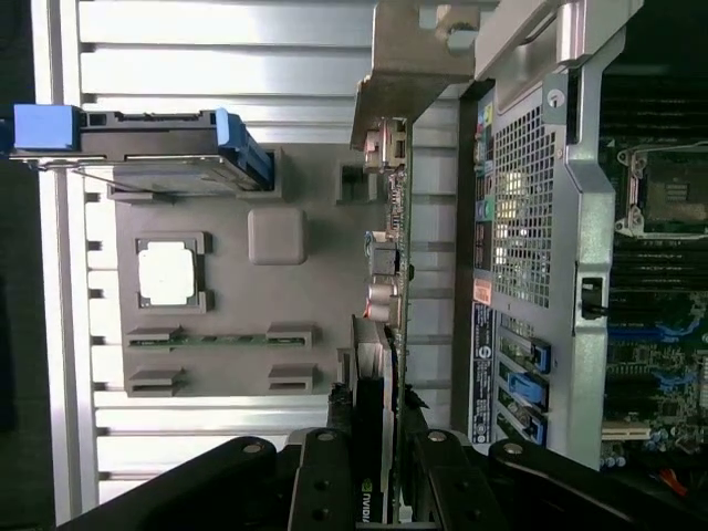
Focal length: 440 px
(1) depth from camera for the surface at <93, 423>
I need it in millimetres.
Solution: 372 mm
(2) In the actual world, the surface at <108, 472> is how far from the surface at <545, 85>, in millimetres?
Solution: 438 mm
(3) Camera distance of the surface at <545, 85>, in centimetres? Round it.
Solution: 21 cm
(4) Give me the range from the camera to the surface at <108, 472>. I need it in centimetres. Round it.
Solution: 38 cm
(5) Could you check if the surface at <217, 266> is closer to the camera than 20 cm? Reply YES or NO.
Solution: NO
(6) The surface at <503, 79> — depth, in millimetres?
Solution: 296 mm
